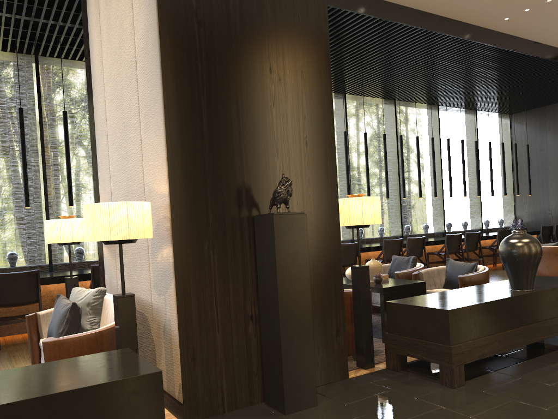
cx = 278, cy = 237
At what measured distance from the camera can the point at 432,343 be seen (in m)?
3.28

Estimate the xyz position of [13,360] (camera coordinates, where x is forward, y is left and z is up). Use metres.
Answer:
(4.67, 2.57, -1.19)

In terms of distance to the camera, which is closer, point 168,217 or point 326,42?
point 168,217

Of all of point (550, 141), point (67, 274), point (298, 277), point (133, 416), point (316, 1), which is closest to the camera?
point (133, 416)

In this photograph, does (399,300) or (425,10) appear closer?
(399,300)

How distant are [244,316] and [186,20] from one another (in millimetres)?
1843

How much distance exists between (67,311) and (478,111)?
40.0 feet

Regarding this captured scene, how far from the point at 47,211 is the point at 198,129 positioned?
5.32 meters

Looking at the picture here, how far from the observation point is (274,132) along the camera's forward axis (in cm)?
321

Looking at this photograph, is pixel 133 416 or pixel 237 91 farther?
pixel 237 91

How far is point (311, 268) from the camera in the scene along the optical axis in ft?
11.0

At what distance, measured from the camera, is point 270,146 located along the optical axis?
3191mm

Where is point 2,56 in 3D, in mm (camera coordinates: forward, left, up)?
(7191, 4122, 2705)

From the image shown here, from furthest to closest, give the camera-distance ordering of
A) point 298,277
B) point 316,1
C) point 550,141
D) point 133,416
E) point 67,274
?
point 550,141
point 67,274
point 316,1
point 298,277
point 133,416

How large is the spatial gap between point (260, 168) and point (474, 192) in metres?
11.0

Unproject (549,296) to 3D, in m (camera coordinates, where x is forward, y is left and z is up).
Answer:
(3.81, -2.13, -0.46)

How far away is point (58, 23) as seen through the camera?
20.4ft

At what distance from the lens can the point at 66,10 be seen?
19.8 feet

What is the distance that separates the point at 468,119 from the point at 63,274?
1102 cm

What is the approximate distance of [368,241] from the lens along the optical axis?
1079cm

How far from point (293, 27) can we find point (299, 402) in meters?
2.47

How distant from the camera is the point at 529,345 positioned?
13.4ft

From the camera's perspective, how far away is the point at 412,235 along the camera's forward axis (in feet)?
37.9
